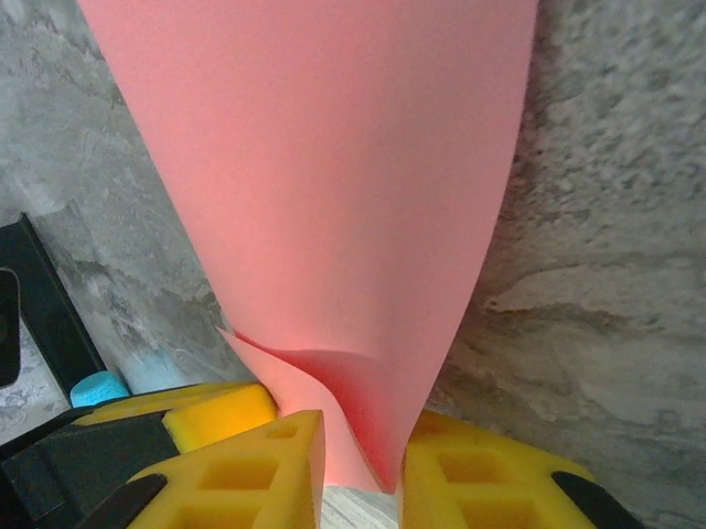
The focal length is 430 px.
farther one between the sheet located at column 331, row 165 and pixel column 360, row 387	pixel column 360, row 387
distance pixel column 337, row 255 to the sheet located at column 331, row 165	0.8 inches
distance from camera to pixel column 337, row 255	3.6 inches
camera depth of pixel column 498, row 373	3.2 inches
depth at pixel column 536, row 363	2.9 inches
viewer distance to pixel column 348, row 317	3.9 inches
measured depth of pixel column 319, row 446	3.4 inches
